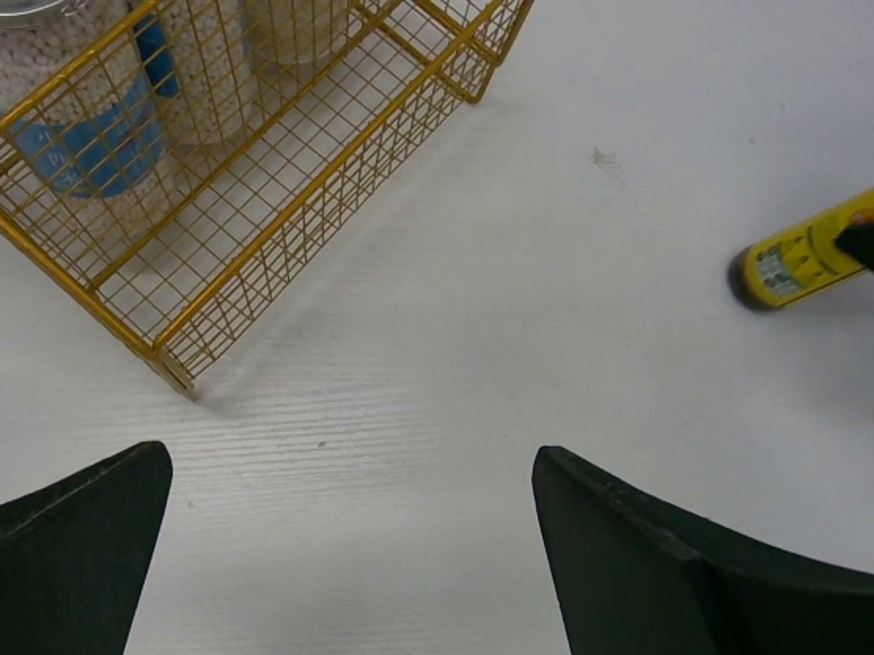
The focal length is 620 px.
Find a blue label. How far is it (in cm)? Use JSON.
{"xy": [99, 156], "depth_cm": 23.4}
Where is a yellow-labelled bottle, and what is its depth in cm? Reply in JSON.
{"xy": [797, 263], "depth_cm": 33.2}
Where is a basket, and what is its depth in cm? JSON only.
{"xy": [249, 204], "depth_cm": 35.2}
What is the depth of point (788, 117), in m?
0.406
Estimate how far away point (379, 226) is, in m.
0.359
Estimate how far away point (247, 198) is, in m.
0.352
